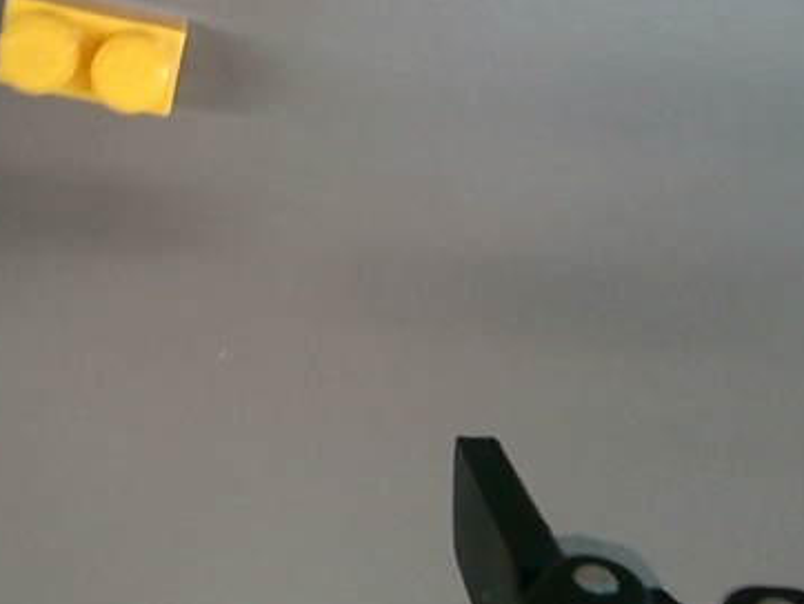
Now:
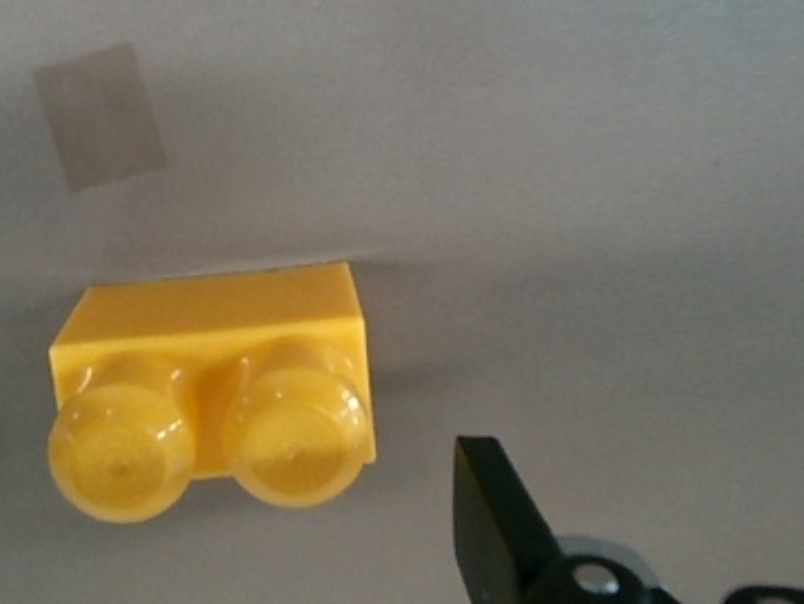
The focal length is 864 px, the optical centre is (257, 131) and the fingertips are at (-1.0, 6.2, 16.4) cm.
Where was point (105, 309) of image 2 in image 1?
out of view
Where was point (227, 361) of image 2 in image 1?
[106, 33]
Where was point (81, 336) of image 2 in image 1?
out of view
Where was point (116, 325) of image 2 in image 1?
out of view
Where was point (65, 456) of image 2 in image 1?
[6, 42]
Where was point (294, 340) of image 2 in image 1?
[145, 31]
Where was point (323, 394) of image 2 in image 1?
[151, 53]
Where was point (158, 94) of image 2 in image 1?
out of view
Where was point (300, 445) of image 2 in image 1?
[131, 68]
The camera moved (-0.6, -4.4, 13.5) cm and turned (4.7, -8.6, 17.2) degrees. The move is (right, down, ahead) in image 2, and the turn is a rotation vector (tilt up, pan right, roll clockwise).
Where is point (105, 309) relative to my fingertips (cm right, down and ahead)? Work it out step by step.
In image 1: out of view, so can't triangulate
Depth ~ 18.7 cm
Right of the camera = (x - centre x) * depth / focal length = (105 - 257) * 18.7 / 864 = -3.3 cm
Down from the camera = (y - centre y) * depth / focal length = (309 - 131) * 18.7 / 864 = 3.9 cm
Offset = (right, down, depth) - fingertips = (-3.3, 3.9, 18.7) - (-1.0, 6.2, 16.4) = (-2.3, -2.3, 2.3) cm
If I closed now, would that point be between the fingertips? no
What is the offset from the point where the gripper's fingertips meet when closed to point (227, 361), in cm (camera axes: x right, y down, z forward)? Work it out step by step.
In image 1: (106, 33)
Lens distortion: small
Corrected for the turn = (106, 33) rotated by (-4.7, 8.6, -17.2) degrees = (225, 133)
Parallax in y = 133 - 361 = -228 px
Pixels from centre = 133 - 131 = 2 px
Depth = (focal length * move down - pixels from centre * move ahead) / parallax = (864 * (-4.4) - 2 * 13.5) / (-228) = (-3801.6 - 27) / (-228) = -3828.6 / (-228) = 16.8 cm
Right of the camera = (x - centre x) * depth / focal length = (227 - 257) * 16.8 / 864 = -0.6 cm
Down from the camera = (y - centre y) * depth / focal length = (361 - 131) * 16.8 / 864 = 4.5 cm
Offset = (right, down, depth) - fingertips = (-0.6, 4.5, 16.8) - (-1.0, 6.2, 16.4) = (0.4, -1.7, 0.4) cm
If I closed now, would that point be between the fingertips? maybe
